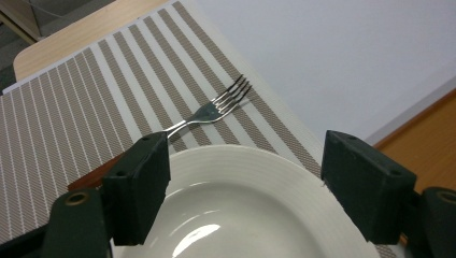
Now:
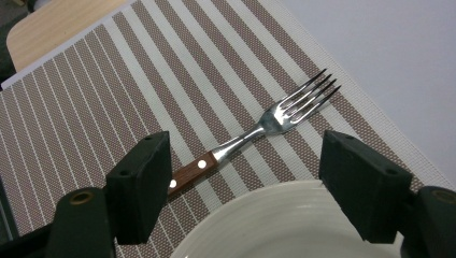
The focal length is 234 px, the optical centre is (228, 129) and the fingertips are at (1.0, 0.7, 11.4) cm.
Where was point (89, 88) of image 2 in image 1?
[72, 93]
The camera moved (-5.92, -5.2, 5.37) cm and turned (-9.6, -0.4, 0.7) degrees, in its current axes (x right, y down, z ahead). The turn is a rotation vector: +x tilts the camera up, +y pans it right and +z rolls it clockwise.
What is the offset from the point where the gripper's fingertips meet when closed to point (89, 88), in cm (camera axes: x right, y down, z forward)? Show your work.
Same point in image 1: (72, 93)
Lens distortion: small
Corrected for the turn = (72, 93) rotated by (9.6, 0.4, -0.7) degrees = (67, 54)
Shift in y = 54 − 88 = -34 px
Pixels from centre = 54 − 129 = -75 px
Depth = (focal length × move down − pixels from centre × move ahead) ÷ shift = (234 × (-5.2) − (-75) × 5.37) ÷ (-34) = (-1216.8 − (-402.75)) ÷ (-34) = -814.05 ÷ (-34) = 23.9 cm
Right of the camera = (x − centre x) × depth ÷ focal length = (89 − 228) × 23.9 ÷ 234 = -14.2 cm
Down from the camera = (y − centre y) × depth ÷ focal length = (88 − 129) × 23.9 ÷ 234 = -4.2 cm
Offset = (right, down, depth) − fingertips = (-14.2, -4.2, 23.9) − (1.0, 0.7, 11.4) = (-15.2, -4.9, 12.5) cm
Is that point where the fingertips would close? no
